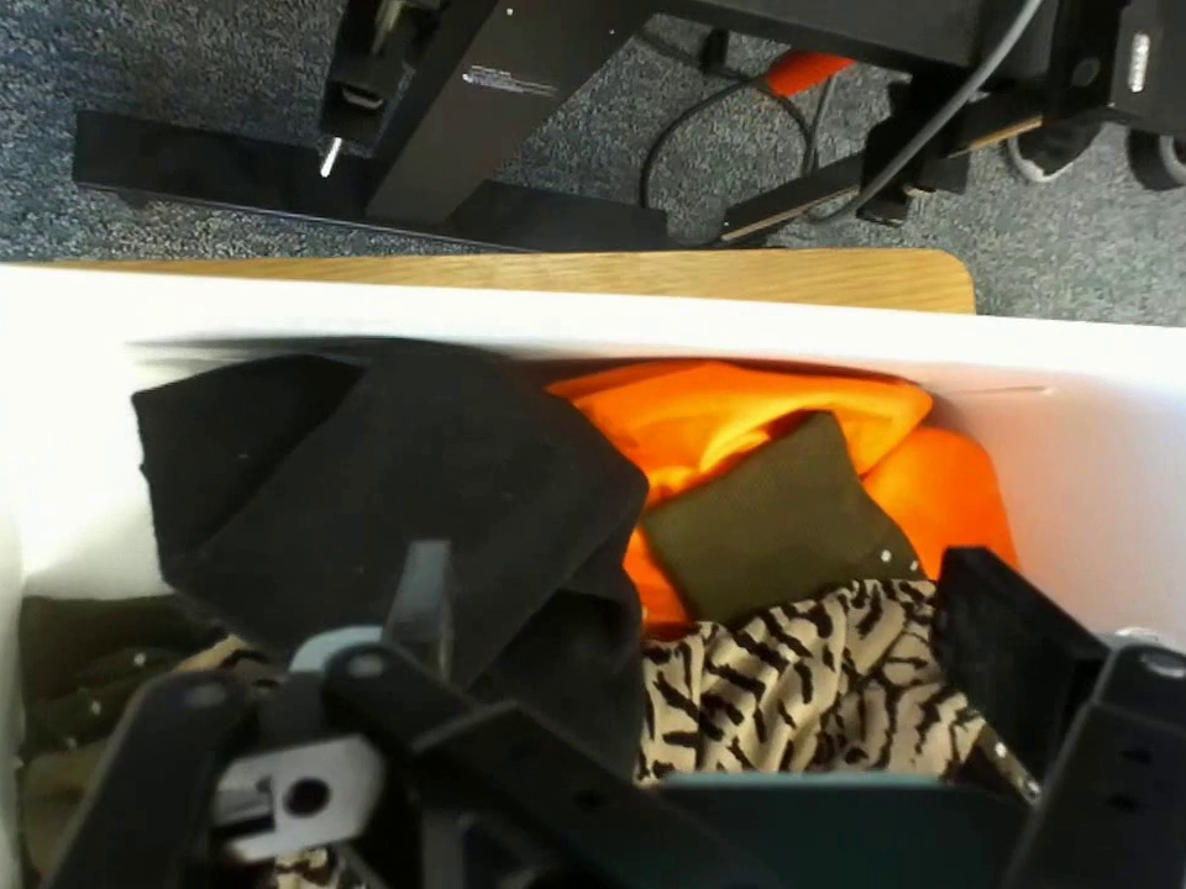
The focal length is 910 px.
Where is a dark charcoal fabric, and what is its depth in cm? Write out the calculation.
Position in the image: (421, 477)
Opposite edges: (139, 431), (631, 585)
Apparent span = √((631 - 139)² + (585 - 431)²) = 516 px
Actual span ≈ 13.9 cm
Depth = focal length × actual span / apparent span = 910 × 13.9 / 516 = 24.5 cm
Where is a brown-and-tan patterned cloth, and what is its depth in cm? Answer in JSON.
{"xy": [792, 690], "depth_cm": 29.0}
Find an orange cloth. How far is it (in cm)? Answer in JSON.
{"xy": [707, 409], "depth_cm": 28.2}
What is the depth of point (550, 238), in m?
0.981
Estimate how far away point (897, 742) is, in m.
0.287
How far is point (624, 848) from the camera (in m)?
0.076
